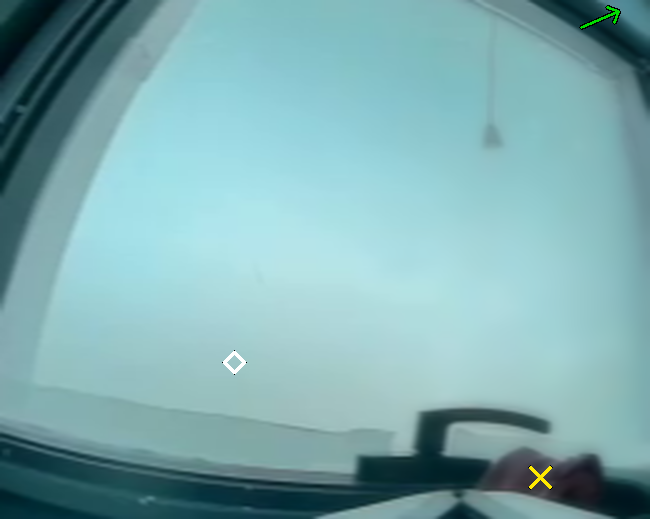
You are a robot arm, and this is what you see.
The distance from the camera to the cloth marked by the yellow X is 17.2 cm.
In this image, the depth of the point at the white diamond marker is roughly 31.7 cm.
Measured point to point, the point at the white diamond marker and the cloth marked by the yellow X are 24.8 cm apart.
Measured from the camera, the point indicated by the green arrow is 68.7 cm away.
